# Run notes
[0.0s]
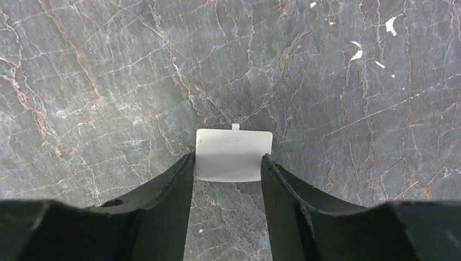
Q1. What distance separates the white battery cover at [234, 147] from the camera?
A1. 0.150 meters

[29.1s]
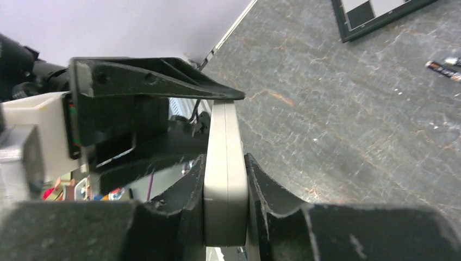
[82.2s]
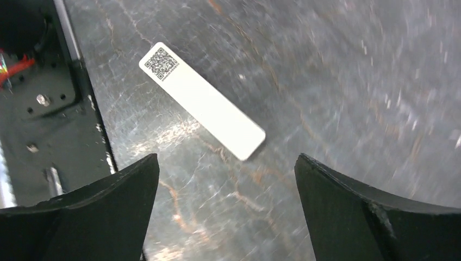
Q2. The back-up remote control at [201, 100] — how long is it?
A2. 0.147 meters

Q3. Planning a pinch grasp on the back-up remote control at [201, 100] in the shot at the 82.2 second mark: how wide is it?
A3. 0.035 meters

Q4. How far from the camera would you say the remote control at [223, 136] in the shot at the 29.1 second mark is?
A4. 0.143 meters

